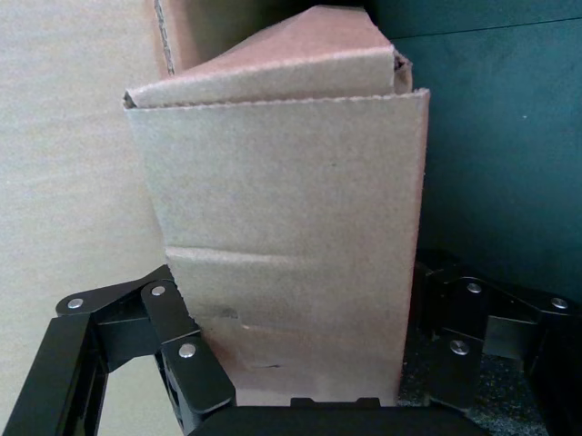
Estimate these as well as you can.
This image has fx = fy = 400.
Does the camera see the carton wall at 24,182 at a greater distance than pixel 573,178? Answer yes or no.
no
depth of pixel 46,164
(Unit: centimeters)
17.4 centimeters
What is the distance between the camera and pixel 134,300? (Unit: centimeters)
12.3 centimeters
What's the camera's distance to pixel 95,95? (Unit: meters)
0.170 meters
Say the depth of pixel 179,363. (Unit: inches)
3.6 inches
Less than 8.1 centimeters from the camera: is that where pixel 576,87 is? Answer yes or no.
no
